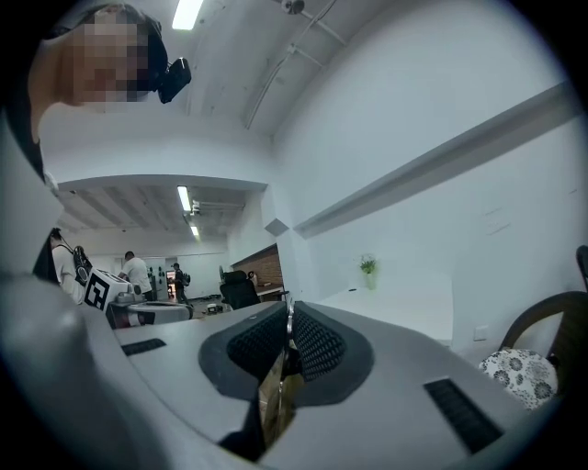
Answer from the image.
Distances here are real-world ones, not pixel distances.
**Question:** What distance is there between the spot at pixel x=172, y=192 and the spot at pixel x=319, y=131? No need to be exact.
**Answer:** Close to 13 feet.

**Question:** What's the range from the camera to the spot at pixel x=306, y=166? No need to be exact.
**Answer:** 5 feet or so.

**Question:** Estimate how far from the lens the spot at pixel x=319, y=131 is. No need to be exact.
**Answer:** Around 4 feet.

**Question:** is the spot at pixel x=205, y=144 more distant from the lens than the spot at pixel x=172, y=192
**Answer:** no

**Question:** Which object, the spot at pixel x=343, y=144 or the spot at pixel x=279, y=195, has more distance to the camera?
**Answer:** The spot at pixel x=279, y=195 is more distant.

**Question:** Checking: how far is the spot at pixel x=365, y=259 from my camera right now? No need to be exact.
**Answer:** Estimated at 3 feet.

